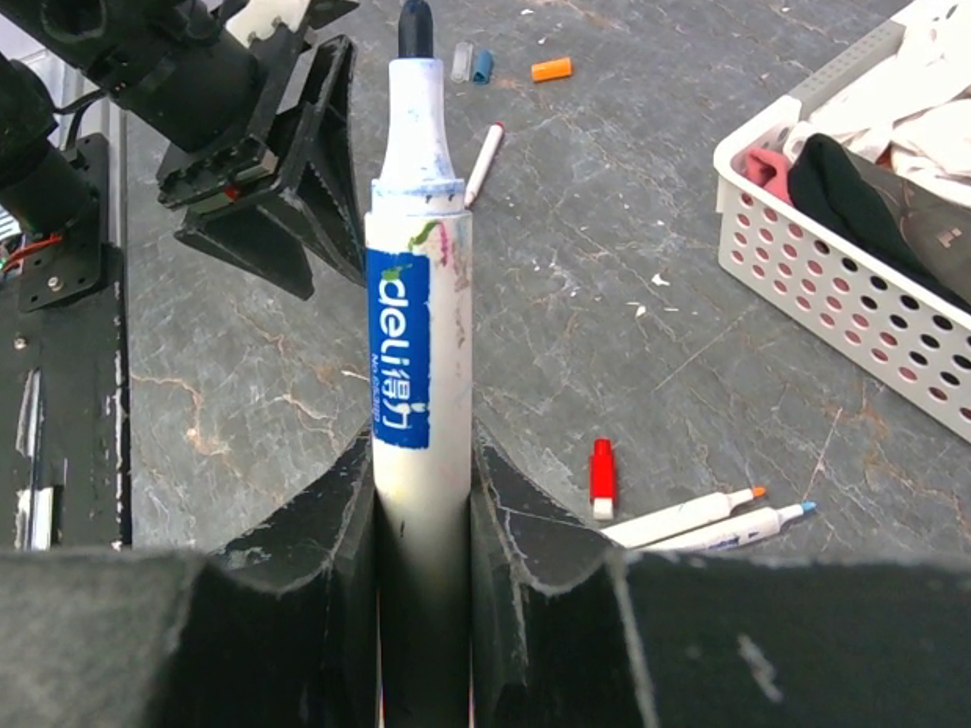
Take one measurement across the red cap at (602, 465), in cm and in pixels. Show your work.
Real size ≈ 3.2 cm
Edges: (602, 438), (602, 498)
Size in pixels = 498 − 438 = 60 px
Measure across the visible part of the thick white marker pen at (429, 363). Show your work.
Real size ≈ 1.4 cm
Edges: (370, 363), (471, 363)
Size in pixels = 471 − 370 = 101 px
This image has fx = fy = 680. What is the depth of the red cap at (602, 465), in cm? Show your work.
Depth = focal length × real size ÷ size in pixels = 680 × 3.2 ÷ 60 = 36.3 cm
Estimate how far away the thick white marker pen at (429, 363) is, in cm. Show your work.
Depth = focal length × real size ÷ size in pixels = 680 × 1.4 ÷ 101 = 9.4 cm
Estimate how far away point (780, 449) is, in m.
0.34
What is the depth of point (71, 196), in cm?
54.3
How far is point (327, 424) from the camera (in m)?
0.41
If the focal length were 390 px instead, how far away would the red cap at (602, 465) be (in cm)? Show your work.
Depth = focal length × real size ÷ size in pixels = 390 × 3.2 ÷ 60 = 20.8 cm
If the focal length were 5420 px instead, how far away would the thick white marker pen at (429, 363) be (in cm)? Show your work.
Depth = focal length × real size ÷ size in pixels = 5420 × 1.4 ÷ 101 = 75.1 cm
